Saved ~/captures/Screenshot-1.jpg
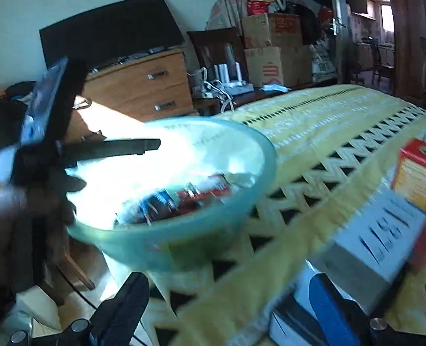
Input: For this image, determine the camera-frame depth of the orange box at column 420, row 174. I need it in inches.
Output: The range from the camera to the orange box at column 420, row 174 is 9 inches.
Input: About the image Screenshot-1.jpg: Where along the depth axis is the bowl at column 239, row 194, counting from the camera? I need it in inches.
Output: The depth of the bowl at column 239, row 194 is 10 inches.
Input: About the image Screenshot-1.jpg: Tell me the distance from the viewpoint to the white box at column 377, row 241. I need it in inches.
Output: The range from the camera to the white box at column 377, row 241 is 6 inches.
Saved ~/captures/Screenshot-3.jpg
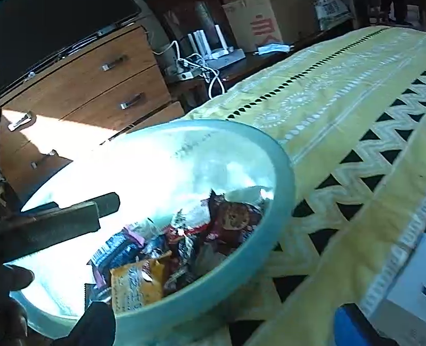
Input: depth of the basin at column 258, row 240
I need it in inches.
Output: The basin at column 258, row 240 is at a depth of 9 inches.
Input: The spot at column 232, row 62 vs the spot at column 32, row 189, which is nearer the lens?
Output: Between the spot at column 232, row 62 and the spot at column 32, row 189, the one that comes first in depth is the spot at column 32, row 189.
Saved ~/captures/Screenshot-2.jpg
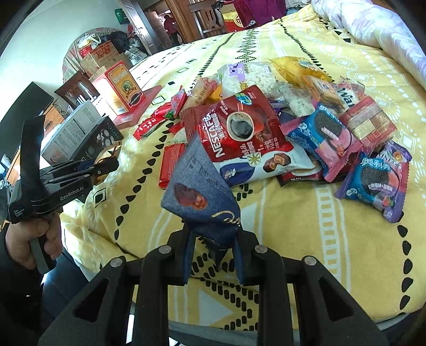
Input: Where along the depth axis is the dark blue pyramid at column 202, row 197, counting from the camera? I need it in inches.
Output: Measured from the camera, the dark blue pyramid at column 202, row 197 is 4 inches away.
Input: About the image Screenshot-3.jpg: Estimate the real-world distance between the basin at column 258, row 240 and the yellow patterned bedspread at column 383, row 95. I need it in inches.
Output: The distance from the basin at column 258, row 240 to the yellow patterned bedspread at column 383, row 95 is 21 inches.
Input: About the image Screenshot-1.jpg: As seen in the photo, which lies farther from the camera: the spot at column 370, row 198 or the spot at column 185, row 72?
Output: Of the two, the spot at column 370, row 198 and the spot at column 185, row 72, the farther is the spot at column 185, row 72.
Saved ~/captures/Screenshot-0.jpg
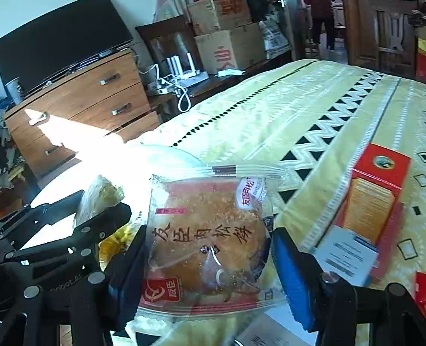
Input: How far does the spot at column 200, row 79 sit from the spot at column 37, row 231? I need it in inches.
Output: The actual distance between the spot at column 37, row 231 and the spot at column 200, row 79 is close to 60 inches.
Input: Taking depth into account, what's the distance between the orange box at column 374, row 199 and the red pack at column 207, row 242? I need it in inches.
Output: The direct distance between the orange box at column 374, row 199 and the red pack at column 207, row 242 works out to 10 inches.
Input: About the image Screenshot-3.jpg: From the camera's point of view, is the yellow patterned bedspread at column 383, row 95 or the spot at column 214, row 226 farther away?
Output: Between the spot at column 214, row 226 and the yellow patterned bedspread at column 383, row 95, the more distant from the lens is the yellow patterned bedspread at column 383, row 95.
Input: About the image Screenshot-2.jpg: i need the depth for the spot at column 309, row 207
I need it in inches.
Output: The image puts the spot at column 309, row 207 at a depth of 5 inches.
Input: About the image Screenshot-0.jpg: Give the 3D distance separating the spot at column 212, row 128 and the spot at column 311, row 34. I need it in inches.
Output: Between the spot at column 212, row 128 and the spot at column 311, row 34, the distance is 86 inches.
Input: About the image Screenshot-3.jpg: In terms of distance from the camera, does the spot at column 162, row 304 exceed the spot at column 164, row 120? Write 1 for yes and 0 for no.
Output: 0
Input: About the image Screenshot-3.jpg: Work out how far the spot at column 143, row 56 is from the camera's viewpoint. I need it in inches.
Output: Seen from the camera, the spot at column 143, row 56 lies at a depth of 48 inches.
